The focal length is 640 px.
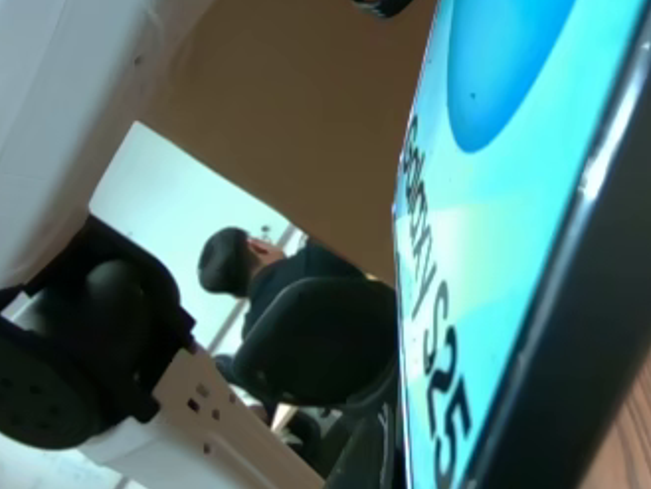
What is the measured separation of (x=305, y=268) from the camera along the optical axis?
60.59 inches

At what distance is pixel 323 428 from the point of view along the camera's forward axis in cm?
253.8

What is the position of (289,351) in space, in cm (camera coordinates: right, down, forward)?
(-7.2, 23.7, 147.6)

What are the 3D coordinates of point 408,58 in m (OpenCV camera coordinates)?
(0.108, -0.238, 0.805)

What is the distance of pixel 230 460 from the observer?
0.367 metres

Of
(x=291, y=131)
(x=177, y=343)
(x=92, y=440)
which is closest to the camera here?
(x=92, y=440)

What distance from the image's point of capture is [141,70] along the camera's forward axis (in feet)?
0.820

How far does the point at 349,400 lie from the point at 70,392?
1.214m

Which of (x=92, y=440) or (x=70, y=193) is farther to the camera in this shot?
(x=92, y=440)

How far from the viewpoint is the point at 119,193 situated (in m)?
2.694

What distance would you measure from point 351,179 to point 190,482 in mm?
573

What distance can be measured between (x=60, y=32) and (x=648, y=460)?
0.461 meters

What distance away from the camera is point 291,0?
81.1cm

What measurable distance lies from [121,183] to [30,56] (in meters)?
2.539

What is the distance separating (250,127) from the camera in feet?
2.908

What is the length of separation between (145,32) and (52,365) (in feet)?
0.538

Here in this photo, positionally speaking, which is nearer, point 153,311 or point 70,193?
point 70,193

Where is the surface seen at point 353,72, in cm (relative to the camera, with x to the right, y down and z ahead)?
(3.8, -22.4, 82.7)

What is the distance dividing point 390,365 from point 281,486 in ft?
3.561

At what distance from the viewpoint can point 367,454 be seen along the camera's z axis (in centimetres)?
7.9

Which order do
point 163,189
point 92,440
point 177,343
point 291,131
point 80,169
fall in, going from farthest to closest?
point 163,189
point 291,131
point 177,343
point 92,440
point 80,169

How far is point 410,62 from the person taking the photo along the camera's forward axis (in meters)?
0.806

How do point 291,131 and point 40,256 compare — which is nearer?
point 40,256
